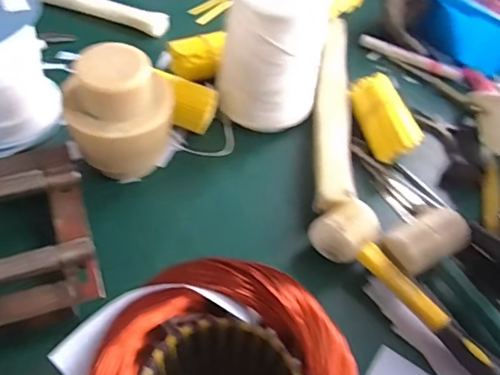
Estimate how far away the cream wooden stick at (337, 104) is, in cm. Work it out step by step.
Edges: (331, 21), (335, 206)
Real size: about 22.7 cm
Size in pixels = sqrt((335 - 331)^2 + (206 - 21)^2) = 185 px
Focal length: about 480 px
Distance = focal length * real size / size in pixels = 480 * 22.7 / 185 = 58.9 cm
